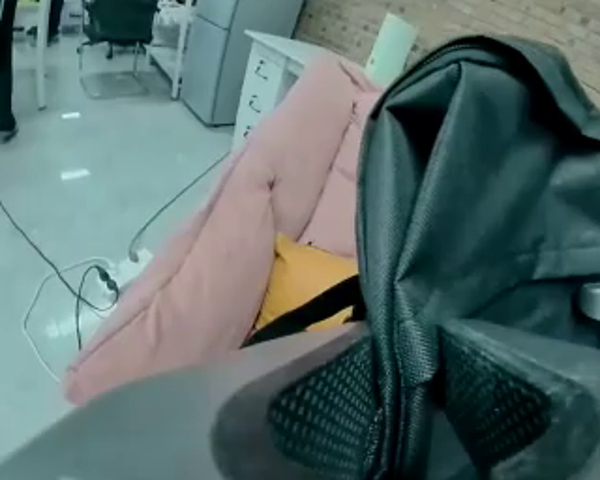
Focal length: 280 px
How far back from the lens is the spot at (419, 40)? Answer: 115.9 centimeters
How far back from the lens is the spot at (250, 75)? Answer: 142.6 centimeters
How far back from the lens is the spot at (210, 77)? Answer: 174.7 centimeters
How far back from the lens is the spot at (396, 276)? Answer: 10.0 centimeters
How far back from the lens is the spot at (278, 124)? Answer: 51.0 centimeters
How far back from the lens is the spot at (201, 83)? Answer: 185.3 centimeters
